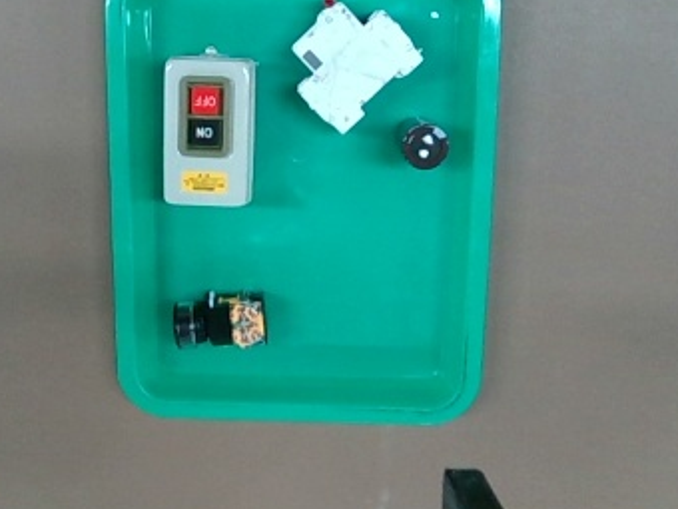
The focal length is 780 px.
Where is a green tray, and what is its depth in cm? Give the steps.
Pixel: (365, 250)
Opposite edges: (112, 183), (491, 188)
Apparent size = sqrt((491 - 112)^2 + (188 - 183)^2) = 379 px
Physical size: about 26.1 cm
Depth = focal length * physical size / apparent size = 780 * 26.1 / 379 = 53.7 cm
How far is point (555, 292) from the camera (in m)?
0.565
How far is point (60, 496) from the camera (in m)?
0.620
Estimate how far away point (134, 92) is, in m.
0.531
